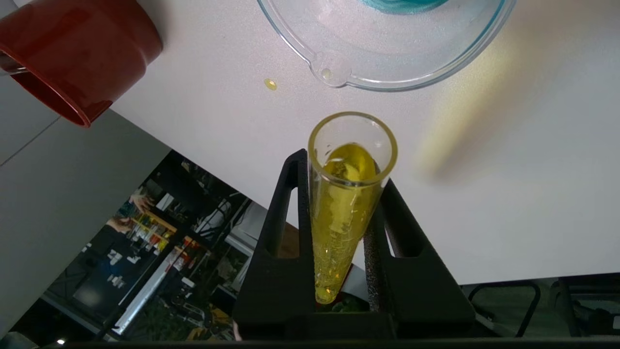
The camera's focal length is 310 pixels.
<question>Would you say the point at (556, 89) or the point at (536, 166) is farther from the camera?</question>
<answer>the point at (536, 166)</answer>
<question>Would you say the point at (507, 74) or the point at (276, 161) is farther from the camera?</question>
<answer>the point at (276, 161)</answer>
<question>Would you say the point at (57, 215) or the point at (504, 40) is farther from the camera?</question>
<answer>the point at (57, 215)</answer>
